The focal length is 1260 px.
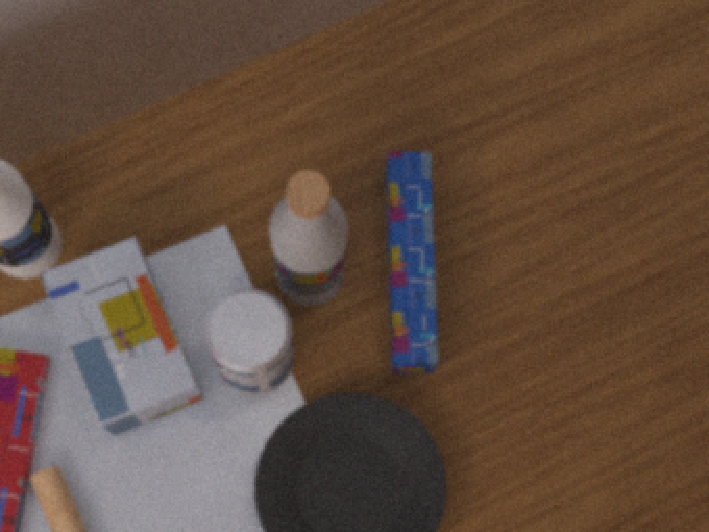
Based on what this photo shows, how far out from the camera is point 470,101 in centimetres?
115.4

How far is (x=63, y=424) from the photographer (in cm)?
107.0

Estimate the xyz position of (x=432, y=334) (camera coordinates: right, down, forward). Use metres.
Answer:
(0.066, 0.057, 1.054)

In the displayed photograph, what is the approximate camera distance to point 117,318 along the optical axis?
1.023 m

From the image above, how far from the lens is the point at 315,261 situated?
3.166 ft

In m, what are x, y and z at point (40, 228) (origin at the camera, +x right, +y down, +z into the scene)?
(-0.249, -0.029, 1.031)

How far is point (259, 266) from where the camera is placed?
1.110 m

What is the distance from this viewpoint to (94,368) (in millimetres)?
1012

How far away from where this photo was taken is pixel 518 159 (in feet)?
3.746

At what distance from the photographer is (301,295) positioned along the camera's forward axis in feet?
3.501

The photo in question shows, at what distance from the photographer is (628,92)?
116.1 cm
